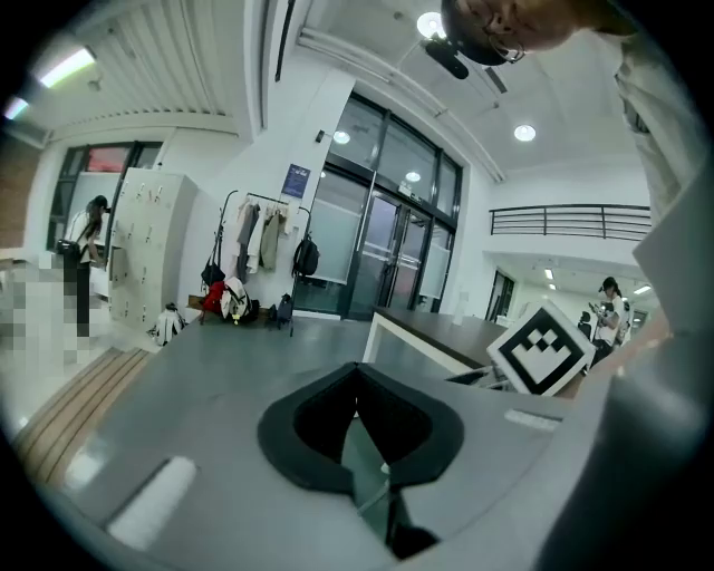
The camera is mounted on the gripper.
Tell me the distance from the camera to the spot at (359, 258). -> 2.94 m.
Would you say the spot at (291, 306) lies more than 1.4 m from where the camera is? Answer yes or no. -> Yes.
whether the spot at (317, 204) is farther from the viewer than the spot at (201, 284)
Answer yes or no. -> Yes.
what depth is the spot at (338, 223) at -> 2.70 m.
which is nearer, the spot at (402, 172) or the spot at (227, 228) -> The spot at (227, 228).
need distance the spot at (359, 258) to the spot at (291, 306) -> 1.46 m.
